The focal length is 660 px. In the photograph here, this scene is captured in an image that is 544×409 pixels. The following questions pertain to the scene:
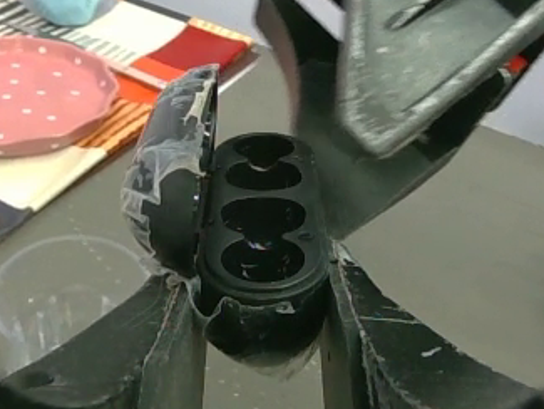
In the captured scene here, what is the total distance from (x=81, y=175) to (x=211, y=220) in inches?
17.78

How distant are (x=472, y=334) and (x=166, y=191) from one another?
0.42 meters

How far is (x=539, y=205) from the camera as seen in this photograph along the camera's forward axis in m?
0.63

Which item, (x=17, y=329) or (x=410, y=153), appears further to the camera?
(x=17, y=329)

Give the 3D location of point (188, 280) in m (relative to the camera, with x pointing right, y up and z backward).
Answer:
(-0.015, -0.013, -0.116)

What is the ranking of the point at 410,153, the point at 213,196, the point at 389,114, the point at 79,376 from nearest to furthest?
1. the point at 79,376
2. the point at 213,196
3. the point at 389,114
4. the point at 410,153

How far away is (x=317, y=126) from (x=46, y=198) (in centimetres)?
35.3

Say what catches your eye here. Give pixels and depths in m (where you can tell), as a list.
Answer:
- black charging case [253, 230]: 0.129 m
- clear plastic cup [67, 290]

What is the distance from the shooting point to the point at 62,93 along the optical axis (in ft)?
2.07

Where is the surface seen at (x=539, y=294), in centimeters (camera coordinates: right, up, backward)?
(21.5, -7.2, -53.1)

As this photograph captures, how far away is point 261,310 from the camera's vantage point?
108 mm

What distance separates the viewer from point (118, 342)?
87 millimetres

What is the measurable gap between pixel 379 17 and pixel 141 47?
0.62 m

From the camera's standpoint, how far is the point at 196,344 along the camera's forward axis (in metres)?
0.09

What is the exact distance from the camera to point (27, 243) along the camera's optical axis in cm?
48.2

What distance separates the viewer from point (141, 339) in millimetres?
89

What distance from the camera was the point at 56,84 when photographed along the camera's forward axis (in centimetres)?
64.0

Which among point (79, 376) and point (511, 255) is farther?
point (511, 255)
